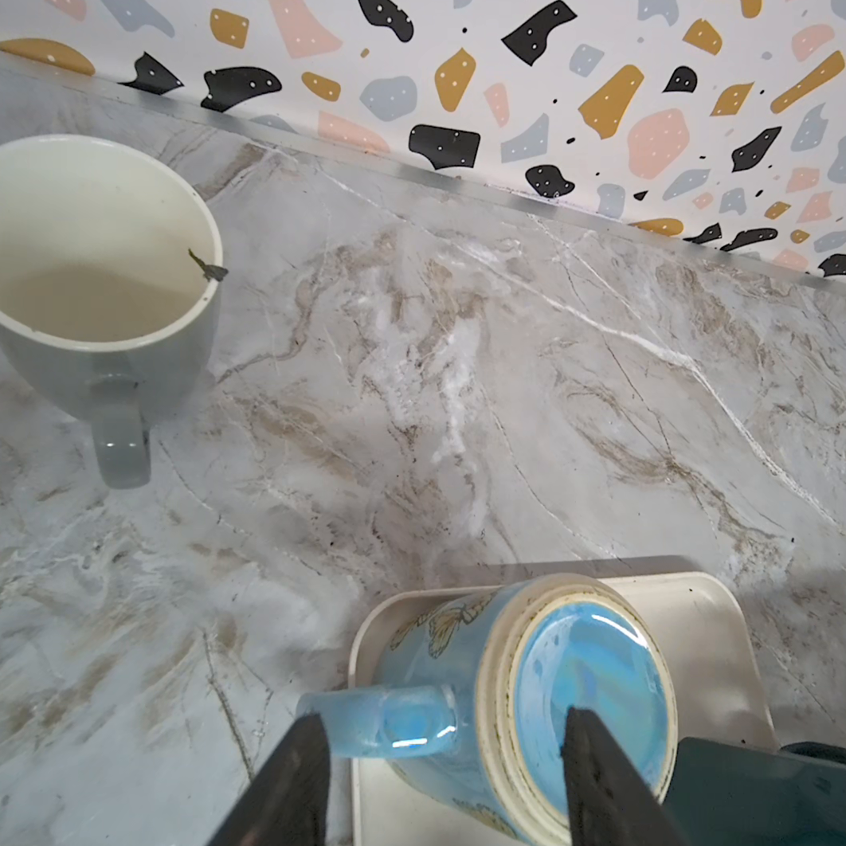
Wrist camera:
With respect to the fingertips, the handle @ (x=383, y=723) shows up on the left side of the frame.
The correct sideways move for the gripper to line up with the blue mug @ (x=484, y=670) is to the right.
